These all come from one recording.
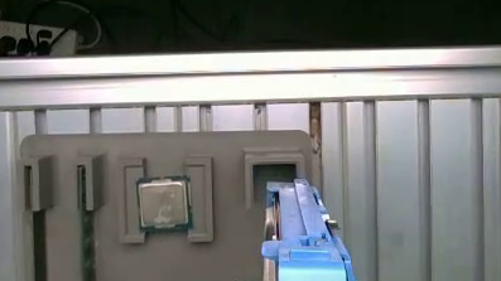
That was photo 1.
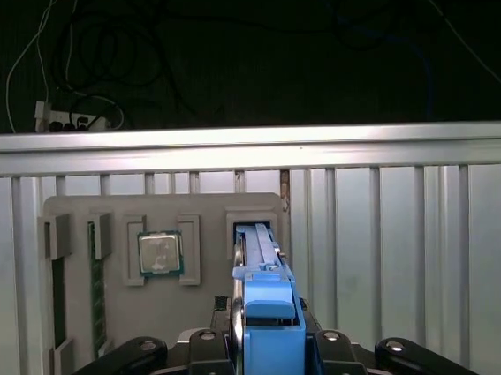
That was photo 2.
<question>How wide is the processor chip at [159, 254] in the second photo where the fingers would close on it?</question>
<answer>approximately 3.5 cm</answer>
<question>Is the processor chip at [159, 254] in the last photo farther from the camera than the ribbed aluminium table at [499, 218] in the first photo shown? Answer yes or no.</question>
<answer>no</answer>
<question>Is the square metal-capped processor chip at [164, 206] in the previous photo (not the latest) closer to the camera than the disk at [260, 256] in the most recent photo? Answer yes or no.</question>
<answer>no</answer>
